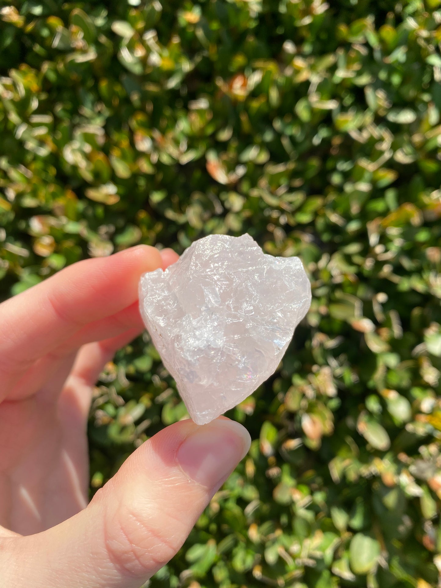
**Depth to the green leaf @ (363, 554), please. No need to be exact. Use a full sentence.**
Along the camera's viewing axis, the green leaf @ (363, 554) is 257 millimeters out.

**What is the Euclidean distance between the spot at pixel (308, 207) and the green leaf @ (363, 554)? No need to be exact. Use a full sentence.**
The actual distance between the spot at pixel (308, 207) and the green leaf @ (363, 554) is close to 176 millimeters.

**how far away is the spot at pixel (219, 120) from the spot at pixel (403, 88)
No need to be exact. Use a full sentence.**
The segment joining the spot at pixel (403, 88) and the spot at pixel (219, 120) has a length of 98 millimeters.

**The spot at pixel (308, 207): more than 600 millimeters from the lens or not? (yes/no)**
no

**Checking: how far is the spot at pixel (403, 88) from my camera right now? No need to be exact. Use a full sentence.**
Relative to the camera, the spot at pixel (403, 88) sits at a depth of 277 millimeters.

**Say the depth of the spot at pixel (19, 140). No need to be exact. Use a full sentence.**
The spot at pixel (19, 140) is at a depth of 280 millimeters.

**What distance separates the spot at pixel (219, 120) from the camera? No need to be exact. Use a full sentence.**
The distance from the camera to the spot at pixel (219, 120) comes out to 282 millimeters.

